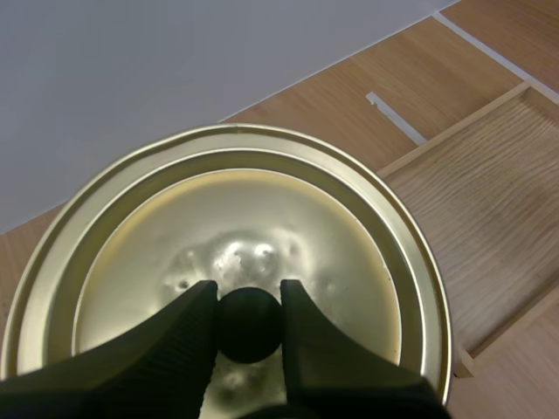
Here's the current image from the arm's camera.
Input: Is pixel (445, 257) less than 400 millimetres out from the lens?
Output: yep
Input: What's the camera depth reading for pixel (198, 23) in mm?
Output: 256
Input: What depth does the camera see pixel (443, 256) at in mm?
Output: 280
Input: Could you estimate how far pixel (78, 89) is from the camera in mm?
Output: 240
